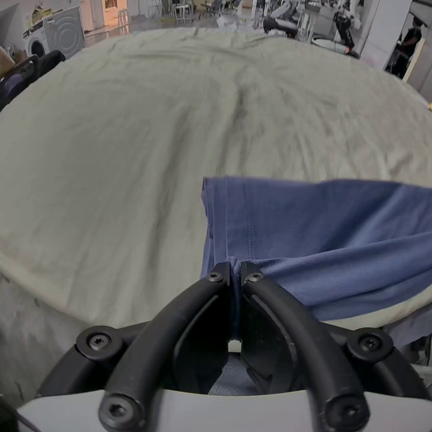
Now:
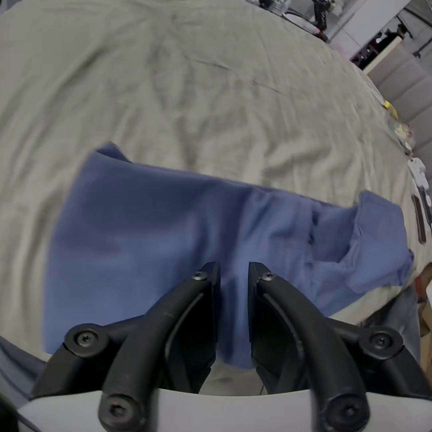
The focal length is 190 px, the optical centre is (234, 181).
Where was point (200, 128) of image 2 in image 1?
[347, 147]
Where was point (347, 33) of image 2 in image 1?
[373, 44]
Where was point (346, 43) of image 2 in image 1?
[375, 54]
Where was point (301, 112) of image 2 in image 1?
[387, 129]
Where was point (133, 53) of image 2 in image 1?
[269, 95]
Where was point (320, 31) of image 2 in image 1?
[349, 49]
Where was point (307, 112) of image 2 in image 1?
[390, 129]
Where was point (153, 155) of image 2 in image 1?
[334, 166]
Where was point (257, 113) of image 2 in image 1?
[367, 135]
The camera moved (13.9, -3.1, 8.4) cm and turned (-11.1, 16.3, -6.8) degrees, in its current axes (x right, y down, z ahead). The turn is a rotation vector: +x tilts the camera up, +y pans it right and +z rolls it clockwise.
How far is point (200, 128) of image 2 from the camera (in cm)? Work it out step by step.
Match in image 1: (347, 147)
Lens distortion: too large to triangulate
Estimated depth ~ 19.5 cm
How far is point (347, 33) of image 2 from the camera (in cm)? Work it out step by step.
Match in image 1: (373, 44)
Lens distortion: too large to triangulate
Estimated depth ~ 208.3 cm
